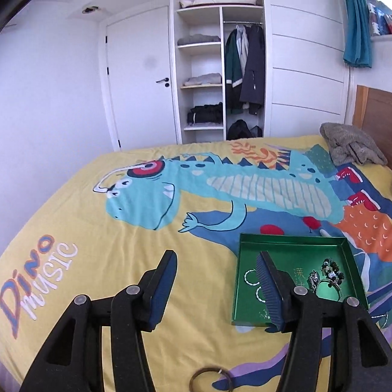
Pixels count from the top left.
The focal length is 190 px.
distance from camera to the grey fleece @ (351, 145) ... 58 cm
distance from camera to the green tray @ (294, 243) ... 41 cm
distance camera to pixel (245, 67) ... 115 cm
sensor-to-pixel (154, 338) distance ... 27 cm
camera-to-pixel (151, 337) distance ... 27 cm
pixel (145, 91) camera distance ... 187 cm
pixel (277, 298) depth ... 7 cm
